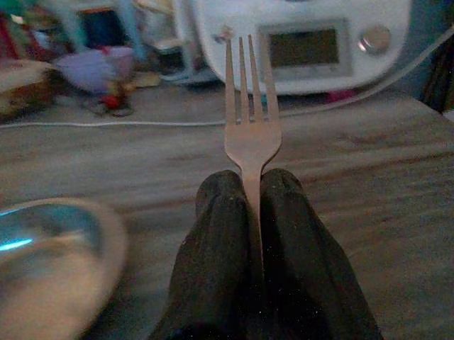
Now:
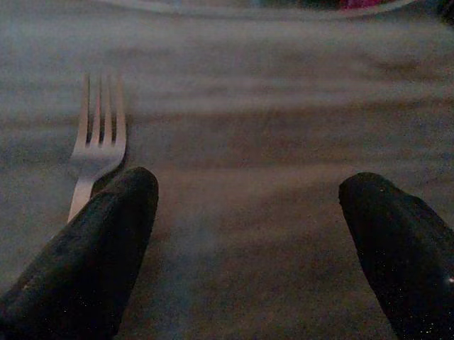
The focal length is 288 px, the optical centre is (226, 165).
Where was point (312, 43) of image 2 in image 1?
[312, 139]
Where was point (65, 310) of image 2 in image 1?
on the gripper
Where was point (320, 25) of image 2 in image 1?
[317, 125]
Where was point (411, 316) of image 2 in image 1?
on the gripper
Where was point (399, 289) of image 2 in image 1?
on the gripper
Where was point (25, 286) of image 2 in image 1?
on the gripper
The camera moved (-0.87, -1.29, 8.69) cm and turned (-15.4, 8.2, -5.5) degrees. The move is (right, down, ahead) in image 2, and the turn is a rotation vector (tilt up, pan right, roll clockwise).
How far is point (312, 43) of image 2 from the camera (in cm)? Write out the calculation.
Same point in image 1: (312, 139)
Lens distortion: small
Without the rotation = (312, 139) rotated by (15.4, -8.2, 5.5) degrees = (278, 66)
Parallax in x = 278 - 312 = -34 px
Pixels from centre = 278 - 226 = 52 px
Depth = (focal length × move right - pixels from centre × move ahead) / parallax = (288 × (-0.87) - 52 × 8.69) / (-34) = (-250.56 - 451.88) / (-34) = -702.44 / (-34) = 20.7 cm
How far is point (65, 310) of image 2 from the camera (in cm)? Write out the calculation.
Same point in image 1: it moves with the camera, so can't triangulate
Depth ≈ 5.3 cm
